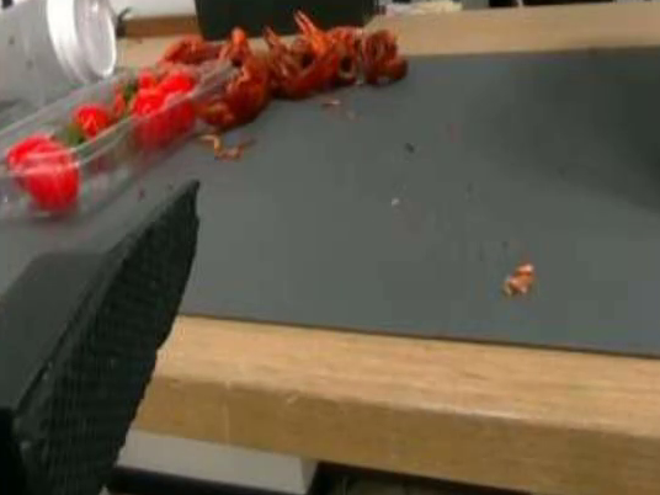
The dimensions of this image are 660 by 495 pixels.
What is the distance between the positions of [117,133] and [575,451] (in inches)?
11.80

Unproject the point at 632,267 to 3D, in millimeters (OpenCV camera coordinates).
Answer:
(121, 7, 228)

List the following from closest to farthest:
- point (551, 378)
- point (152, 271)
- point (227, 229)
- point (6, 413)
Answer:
point (6, 413), point (152, 271), point (551, 378), point (227, 229)

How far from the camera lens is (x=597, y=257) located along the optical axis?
237mm

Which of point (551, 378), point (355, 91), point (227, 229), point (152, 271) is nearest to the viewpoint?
point (152, 271)

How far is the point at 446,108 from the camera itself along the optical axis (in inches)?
17.01

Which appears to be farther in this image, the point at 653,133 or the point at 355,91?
the point at 355,91

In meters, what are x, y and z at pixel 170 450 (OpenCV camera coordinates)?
(-0.319, 0.306, 1.285)

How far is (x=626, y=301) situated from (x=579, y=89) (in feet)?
0.83

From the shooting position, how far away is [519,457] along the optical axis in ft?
0.59

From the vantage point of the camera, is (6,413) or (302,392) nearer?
(6,413)

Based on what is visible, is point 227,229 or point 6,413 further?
point 227,229

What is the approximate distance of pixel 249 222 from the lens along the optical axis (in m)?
0.32

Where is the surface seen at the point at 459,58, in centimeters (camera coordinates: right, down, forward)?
(12.4, -13.5, 55.0)

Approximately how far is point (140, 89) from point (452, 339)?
1.099 ft

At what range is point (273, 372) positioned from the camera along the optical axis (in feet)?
0.71

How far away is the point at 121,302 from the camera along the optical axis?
0.305 ft

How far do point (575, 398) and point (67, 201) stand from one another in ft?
0.94

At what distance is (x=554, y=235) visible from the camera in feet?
0.85

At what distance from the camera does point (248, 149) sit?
0.41 metres

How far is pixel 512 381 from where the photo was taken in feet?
0.62

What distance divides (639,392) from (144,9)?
897mm

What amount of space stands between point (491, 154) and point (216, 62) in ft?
0.84
